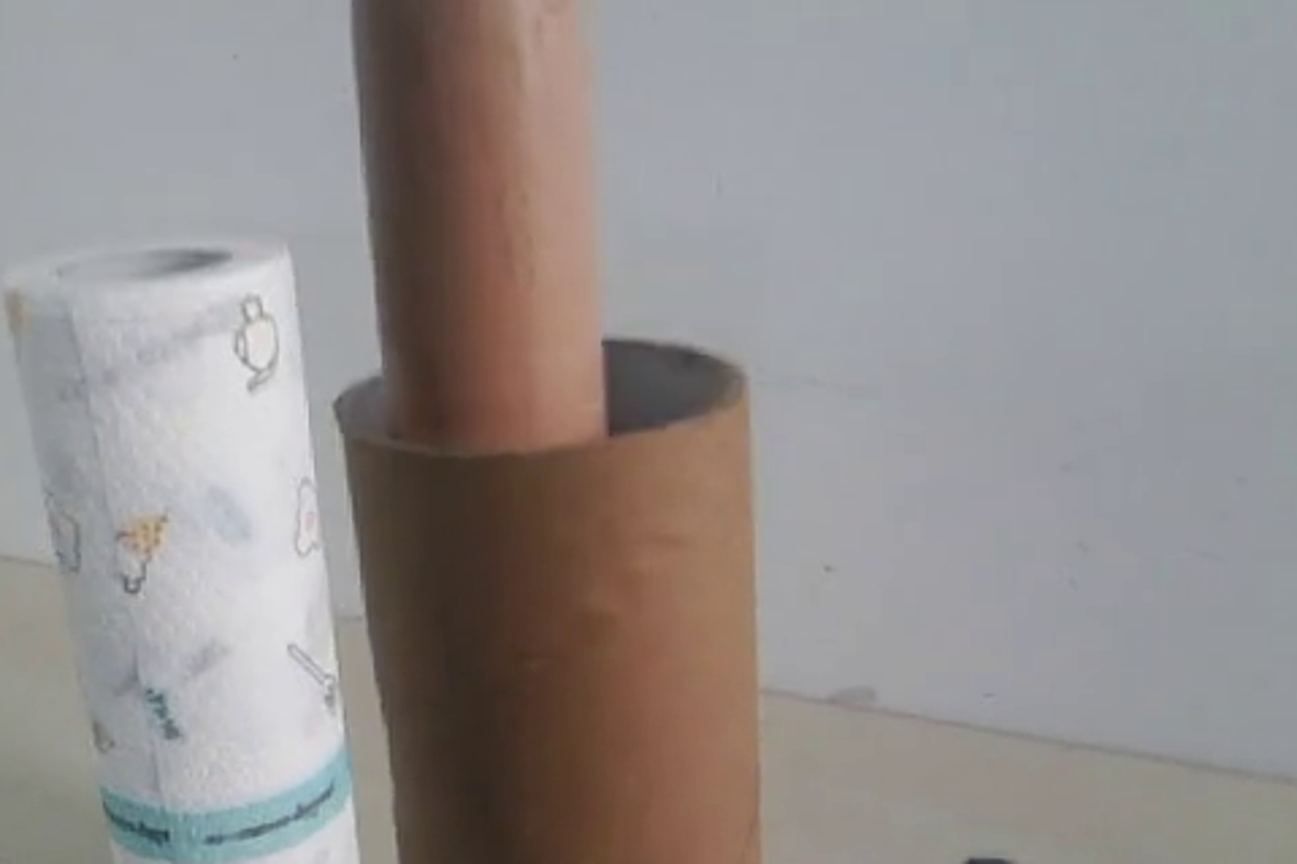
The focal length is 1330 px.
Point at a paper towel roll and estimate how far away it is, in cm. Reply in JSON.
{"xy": [190, 610], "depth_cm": 39.2}
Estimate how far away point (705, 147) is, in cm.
52.7
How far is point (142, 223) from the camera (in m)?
0.679
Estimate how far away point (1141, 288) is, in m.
0.475
